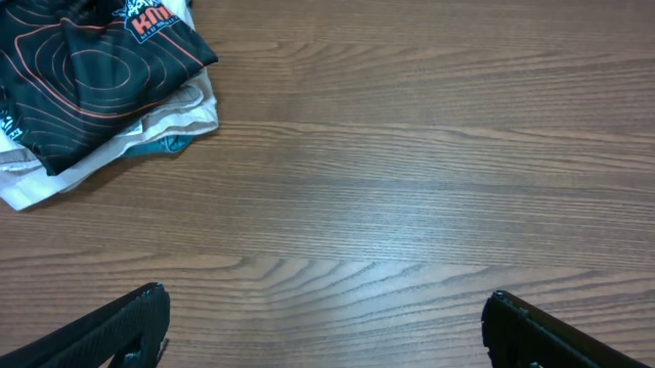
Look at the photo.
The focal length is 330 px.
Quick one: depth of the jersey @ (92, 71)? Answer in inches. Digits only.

11.6

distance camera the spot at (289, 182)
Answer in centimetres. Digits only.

37.1

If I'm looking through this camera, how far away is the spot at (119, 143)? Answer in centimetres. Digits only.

33.5

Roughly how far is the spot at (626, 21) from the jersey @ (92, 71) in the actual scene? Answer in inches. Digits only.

25.7

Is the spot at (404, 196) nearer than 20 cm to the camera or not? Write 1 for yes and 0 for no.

0

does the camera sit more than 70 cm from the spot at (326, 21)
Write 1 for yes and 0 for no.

0

